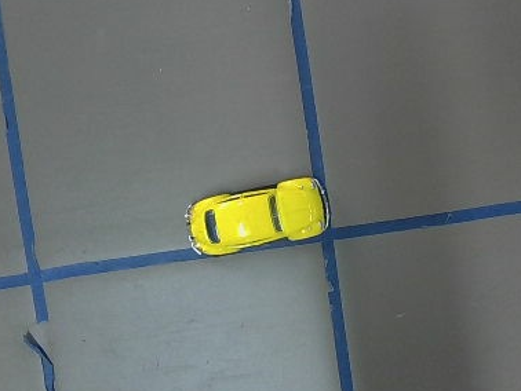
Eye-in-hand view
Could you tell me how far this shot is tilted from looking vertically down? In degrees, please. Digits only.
4
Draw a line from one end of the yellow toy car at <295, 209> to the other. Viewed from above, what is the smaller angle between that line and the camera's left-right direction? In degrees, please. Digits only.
11
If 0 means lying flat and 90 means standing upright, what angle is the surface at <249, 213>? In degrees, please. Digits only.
7
